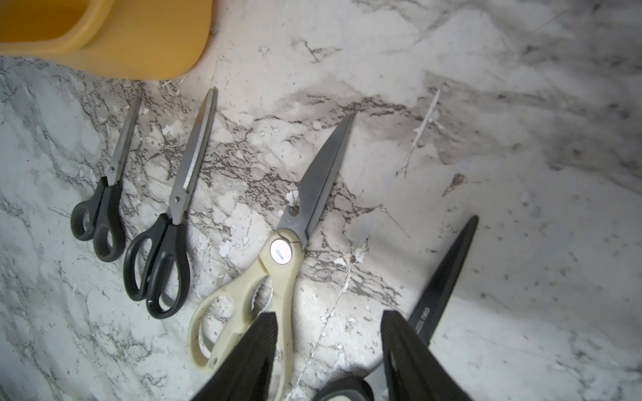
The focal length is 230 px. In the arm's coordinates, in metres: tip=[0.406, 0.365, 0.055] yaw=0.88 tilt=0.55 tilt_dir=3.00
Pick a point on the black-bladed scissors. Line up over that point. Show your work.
Black-bladed scissors: pixel (366, 389)
Going straight down, the gripper lands at: (343, 290)
Error right in the image ≈ 0.015 m
Error up in the image ≈ -0.049 m
Image right, in the arm's axes = (cos(yaw), sin(yaw)) = (cos(0.88), sin(0.88)) = (0.637, 0.771)
Image up, in the arm's axes = (-sin(yaw), cos(yaw)) = (-0.771, 0.637)
Move = error right · image right + error up · image up = 0.015 · (0.637, 0.771) + (-0.049) · (-0.771, 0.637) = (0.047, -0.020) m
Target = tip + move = (0.406, 0.365) + (0.047, -0.020) = (0.453, 0.345) m
Length of the move = √(0.047² + (-0.020)²) = 0.051 m
Already lined up (within 0.02 m)? 0.051 ≥ 0.02, so no
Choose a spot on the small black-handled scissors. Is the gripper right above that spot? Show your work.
Small black-handled scissors: pixel (97, 223)
Going straight down, the gripper lands at: (343, 290)
Error right in the image ≈ -0.215 m
Error up in the image ≈ 0.029 m
Image right, in the arm's axes = (cos(yaw), sin(yaw)) = (cos(0.88), sin(0.88)) = (0.637, 0.771)
Image up, in the arm's axes = (-sin(yaw), cos(yaw)) = (-0.771, 0.637)
Move = error right · image right + error up · image up = -0.215 · (0.637, 0.771) + 0.029 · (-0.771, 0.637) = (-0.159, -0.147) m
Target = tip + move = (0.406, 0.365) + (-0.159, -0.147) = (0.247, 0.218) m
Length of the move = √((-0.159)² + (-0.147)²) = 0.217 m
Lined up (within 0.02 m)? 0.217 ≥ 0.02, so no
